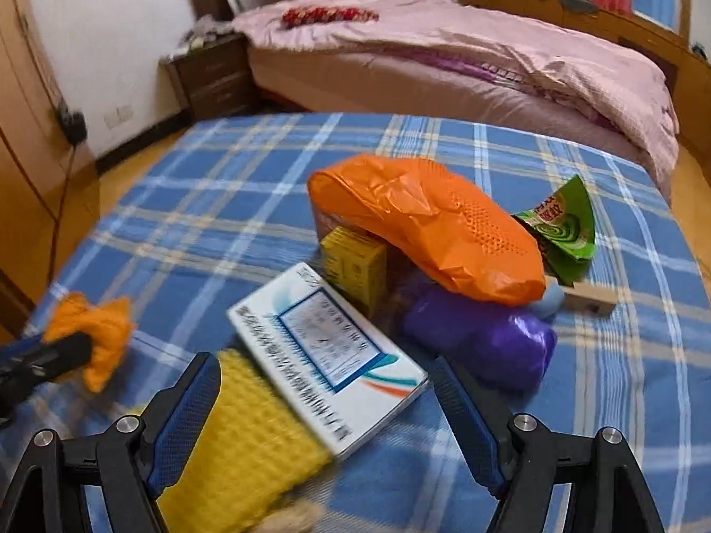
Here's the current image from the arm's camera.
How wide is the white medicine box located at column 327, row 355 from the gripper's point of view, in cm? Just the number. 4.8
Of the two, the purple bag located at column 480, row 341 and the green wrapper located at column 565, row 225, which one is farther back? green wrapper
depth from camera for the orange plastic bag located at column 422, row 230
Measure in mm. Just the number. 122
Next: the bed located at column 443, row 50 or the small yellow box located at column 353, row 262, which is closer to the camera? small yellow box
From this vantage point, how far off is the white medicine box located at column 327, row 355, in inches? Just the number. 5.2
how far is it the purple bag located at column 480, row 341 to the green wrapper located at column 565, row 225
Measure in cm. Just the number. 12.9
